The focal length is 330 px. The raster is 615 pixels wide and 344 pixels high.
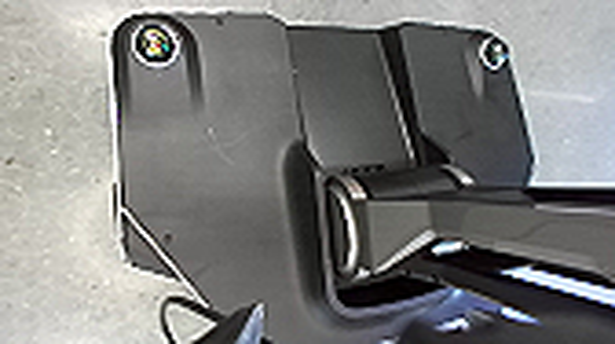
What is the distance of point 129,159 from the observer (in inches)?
15.01

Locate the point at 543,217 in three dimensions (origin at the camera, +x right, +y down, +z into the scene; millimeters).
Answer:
(147, 29, 207)

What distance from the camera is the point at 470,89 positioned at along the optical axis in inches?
22.22

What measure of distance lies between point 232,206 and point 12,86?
535 mm

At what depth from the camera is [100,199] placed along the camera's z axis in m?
0.652

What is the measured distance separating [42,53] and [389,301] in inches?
29.43

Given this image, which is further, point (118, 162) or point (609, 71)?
point (609, 71)

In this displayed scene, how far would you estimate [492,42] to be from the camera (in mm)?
574

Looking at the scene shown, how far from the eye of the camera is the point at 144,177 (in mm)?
384

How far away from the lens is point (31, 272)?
2.024 feet

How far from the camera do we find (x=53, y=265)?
627 millimetres

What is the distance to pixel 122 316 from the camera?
0.662 m

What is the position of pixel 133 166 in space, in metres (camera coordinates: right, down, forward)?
(-0.200, -0.007, 0.382)

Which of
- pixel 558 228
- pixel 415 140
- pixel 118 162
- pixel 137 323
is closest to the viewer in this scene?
pixel 558 228

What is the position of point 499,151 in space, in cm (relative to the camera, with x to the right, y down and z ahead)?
(32.8, -3.5, 56.6)

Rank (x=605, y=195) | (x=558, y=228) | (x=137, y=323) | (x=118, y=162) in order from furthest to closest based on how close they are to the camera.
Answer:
(x=137, y=323)
(x=118, y=162)
(x=605, y=195)
(x=558, y=228)

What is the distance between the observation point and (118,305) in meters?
0.661

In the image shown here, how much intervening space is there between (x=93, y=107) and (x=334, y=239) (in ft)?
1.835

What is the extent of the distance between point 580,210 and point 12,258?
0.826 metres

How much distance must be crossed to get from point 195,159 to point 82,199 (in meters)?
0.391

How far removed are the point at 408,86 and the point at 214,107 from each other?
0.306 metres

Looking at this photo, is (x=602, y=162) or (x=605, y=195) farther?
(x=602, y=162)

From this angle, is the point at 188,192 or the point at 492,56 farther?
the point at 492,56
